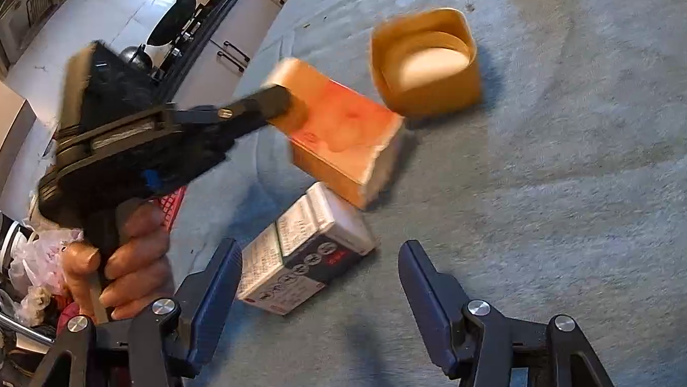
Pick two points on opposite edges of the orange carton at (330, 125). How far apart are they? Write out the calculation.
True span ≈ 5.8 cm
Edge pixels: (305, 171), (351, 88)
Apparent span = √((351 − 305)² + (171 − 88)²) = 95 px
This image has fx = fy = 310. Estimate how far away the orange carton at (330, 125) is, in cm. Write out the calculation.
Depth = focal length × true span ÷ apparent span = 310 × 5.8 ÷ 95 = 18.9 cm
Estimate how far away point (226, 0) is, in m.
1.128
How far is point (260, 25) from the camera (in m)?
1.256
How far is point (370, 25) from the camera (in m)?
0.293
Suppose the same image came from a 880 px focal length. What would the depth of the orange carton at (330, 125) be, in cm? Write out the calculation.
Depth = focal length × true span ÷ apparent span = 880 × 5.8 ÷ 95 = 53.7 cm
